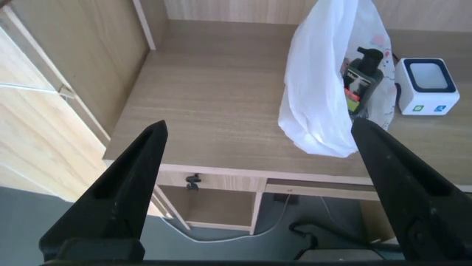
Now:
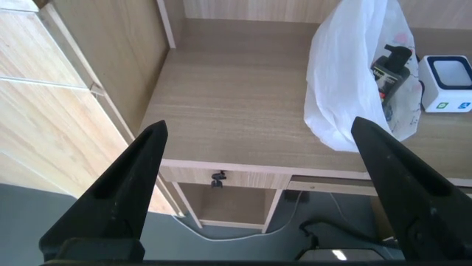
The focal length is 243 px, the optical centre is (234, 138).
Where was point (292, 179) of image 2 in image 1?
[268, 182]
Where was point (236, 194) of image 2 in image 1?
[223, 196]
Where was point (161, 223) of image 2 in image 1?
[151, 224]
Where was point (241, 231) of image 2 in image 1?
[229, 233]
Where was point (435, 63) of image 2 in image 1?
[411, 65]
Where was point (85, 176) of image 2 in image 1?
[68, 178]
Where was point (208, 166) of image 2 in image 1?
[183, 169]
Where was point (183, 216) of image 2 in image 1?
[171, 217]
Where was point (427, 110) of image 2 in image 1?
[404, 113]
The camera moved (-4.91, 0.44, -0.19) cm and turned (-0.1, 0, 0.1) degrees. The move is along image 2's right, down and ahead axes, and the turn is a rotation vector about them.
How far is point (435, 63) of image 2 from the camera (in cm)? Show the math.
Match in image 1: (411, 65)
Lens distortion: small
Corrected for the turn = (411, 65) rotated by (0.1, 0, -0.1) degrees = (411, 64)
Shift in x = 411 - 435 = -24 px
Pixels from centre = 411 - 234 = 177 px
Depth = (focal length * move right - pixels from centre * move ahead) / shift = (243 * (-4.91) - 177 * (-0.19)) / (-24) = (-1193.13 - (-33.63)) / (-24) = -1159.5 / (-24) = 48.3 cm
